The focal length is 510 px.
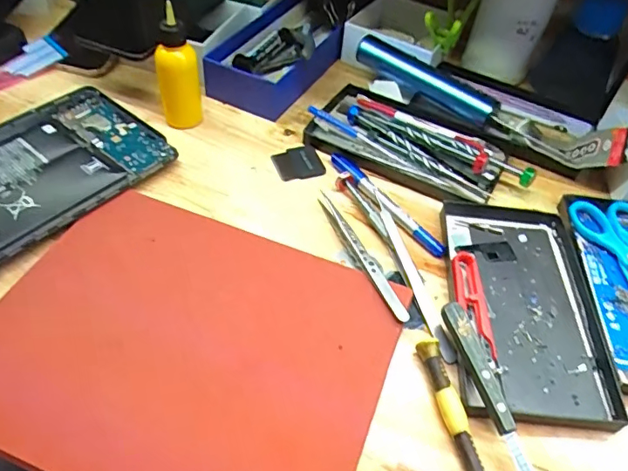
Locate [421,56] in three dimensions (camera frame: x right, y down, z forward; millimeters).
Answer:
(103, -172, 484)

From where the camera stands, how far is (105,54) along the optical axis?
0.458 m

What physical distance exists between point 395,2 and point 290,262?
1.100 ft

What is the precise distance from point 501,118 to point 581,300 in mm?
183

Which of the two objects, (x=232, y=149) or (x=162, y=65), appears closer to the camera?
(x=162, y=65)

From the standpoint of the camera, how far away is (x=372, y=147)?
1.472 ft

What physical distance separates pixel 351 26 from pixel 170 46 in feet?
0.664

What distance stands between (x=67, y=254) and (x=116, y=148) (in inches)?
4.07

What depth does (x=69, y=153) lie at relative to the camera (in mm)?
395

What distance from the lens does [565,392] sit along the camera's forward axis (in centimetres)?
32.1

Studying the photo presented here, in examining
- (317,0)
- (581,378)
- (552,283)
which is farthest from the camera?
(317,0)

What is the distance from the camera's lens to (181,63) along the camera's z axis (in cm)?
42.0

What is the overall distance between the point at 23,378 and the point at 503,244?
1.125ft

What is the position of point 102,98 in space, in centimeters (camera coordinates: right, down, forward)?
(-20.1, -12.9, 47.9)

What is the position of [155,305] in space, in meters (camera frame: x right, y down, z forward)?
(-0.104, 0.046, 0.330)

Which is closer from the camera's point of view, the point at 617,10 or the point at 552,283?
the point at 552,283

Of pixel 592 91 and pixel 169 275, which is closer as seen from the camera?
pixel 169 275

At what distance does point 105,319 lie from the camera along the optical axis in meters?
0.326

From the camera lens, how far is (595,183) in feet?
1.483

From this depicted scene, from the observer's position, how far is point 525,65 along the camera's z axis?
0.519 m

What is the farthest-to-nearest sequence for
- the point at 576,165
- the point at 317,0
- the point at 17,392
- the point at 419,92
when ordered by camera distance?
the point at 317,0 → the point at 419,92 → the point at 576,165 → the point at 17,392

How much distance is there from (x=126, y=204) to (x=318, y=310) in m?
0.172

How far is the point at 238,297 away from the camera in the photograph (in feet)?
1.115
